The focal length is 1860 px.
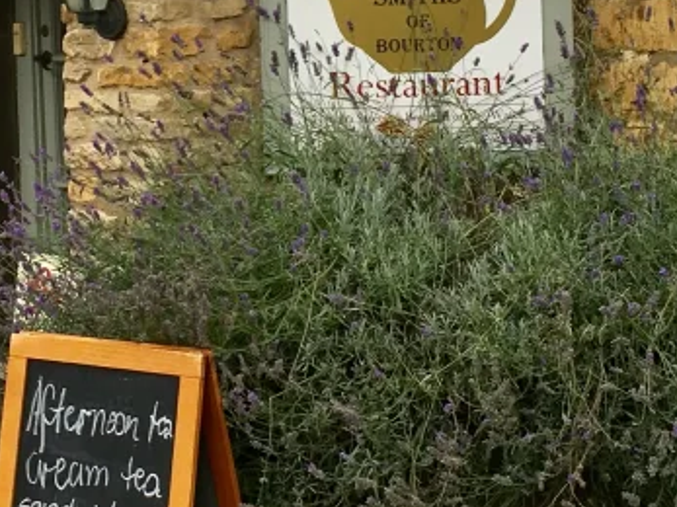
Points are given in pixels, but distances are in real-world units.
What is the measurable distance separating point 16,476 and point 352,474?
0.89 meters

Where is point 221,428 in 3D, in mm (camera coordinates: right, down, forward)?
(-296, 440, 4685)

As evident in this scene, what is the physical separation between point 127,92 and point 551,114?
4.70 feet

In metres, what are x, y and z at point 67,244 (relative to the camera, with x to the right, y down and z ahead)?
(-0.82, -0.03, 5.59)

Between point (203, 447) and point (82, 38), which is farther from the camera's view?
point (82, 38)

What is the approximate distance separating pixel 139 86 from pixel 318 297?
153 centimetres

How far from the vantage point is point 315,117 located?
5.95 meters

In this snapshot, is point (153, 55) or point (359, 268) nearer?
point (359, 268)

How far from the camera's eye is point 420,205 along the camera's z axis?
5.44 meters

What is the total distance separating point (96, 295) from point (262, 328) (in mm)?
531

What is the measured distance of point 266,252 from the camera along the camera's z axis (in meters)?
5.13

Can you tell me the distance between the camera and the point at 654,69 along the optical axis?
6.14 metres

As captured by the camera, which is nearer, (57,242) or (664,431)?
(664,431)

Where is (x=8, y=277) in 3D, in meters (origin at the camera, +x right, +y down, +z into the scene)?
(-1.36, 0.10, 7.63)

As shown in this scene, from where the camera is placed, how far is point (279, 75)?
631cm

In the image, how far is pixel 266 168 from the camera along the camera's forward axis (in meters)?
5.67

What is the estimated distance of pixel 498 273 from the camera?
5.09 metres

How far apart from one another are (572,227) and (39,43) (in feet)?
11.8

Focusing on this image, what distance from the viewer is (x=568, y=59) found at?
6.17 metres

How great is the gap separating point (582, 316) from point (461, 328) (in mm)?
343

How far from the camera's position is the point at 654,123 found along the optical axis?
19.3 feet
